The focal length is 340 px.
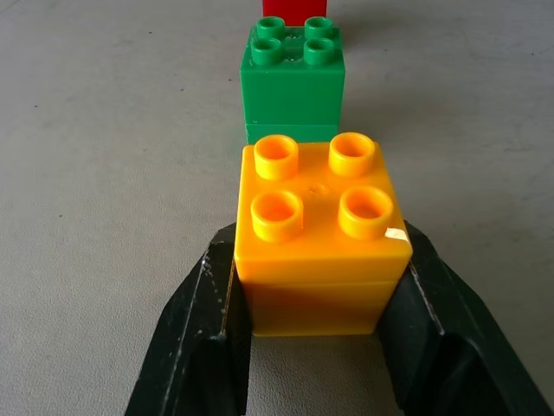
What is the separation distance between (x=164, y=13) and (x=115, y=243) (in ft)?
0.605

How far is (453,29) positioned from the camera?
19.5cm

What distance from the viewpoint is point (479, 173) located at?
0.122m

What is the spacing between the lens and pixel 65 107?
160 mm

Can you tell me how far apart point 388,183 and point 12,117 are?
0.173 m

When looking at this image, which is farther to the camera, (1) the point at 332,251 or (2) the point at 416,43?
(2) the point at 416,43

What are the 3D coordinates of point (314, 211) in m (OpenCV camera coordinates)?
(0.008, 0.000, 0.069)

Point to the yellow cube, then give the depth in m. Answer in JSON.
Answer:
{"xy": [319, 239], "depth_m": 0.065}

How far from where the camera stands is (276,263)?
0.064 meters

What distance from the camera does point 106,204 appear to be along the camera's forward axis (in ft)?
0.389

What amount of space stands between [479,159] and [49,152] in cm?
17.0

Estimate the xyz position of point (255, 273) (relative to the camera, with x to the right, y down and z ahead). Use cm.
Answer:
(-0.4, 1.2, 6.6)

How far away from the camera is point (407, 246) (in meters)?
0.065

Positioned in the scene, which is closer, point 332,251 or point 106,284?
point 332,251

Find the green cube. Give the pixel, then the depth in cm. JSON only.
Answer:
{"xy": [291, 83], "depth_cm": 10.4}

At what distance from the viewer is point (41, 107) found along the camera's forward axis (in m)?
0.161

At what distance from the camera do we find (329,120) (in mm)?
114

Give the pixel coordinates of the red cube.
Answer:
(294, 9)

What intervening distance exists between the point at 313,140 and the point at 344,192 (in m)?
0.057

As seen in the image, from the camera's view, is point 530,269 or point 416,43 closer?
point 530,269
